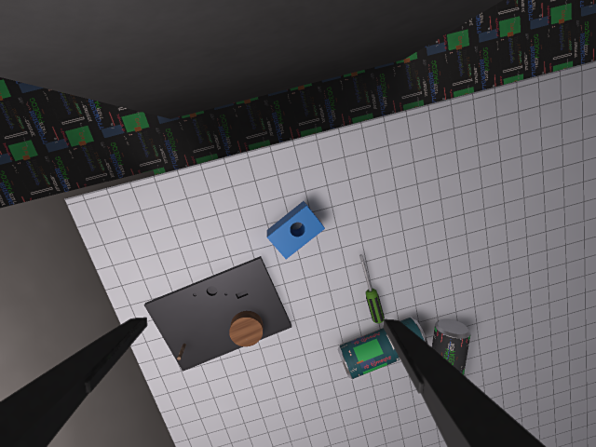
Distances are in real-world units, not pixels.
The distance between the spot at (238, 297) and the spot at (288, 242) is 5.0 inches.
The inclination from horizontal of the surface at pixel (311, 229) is 0 degrees.
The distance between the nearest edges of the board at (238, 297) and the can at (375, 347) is 3.2 inches.
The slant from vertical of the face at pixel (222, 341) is 90 degrees.
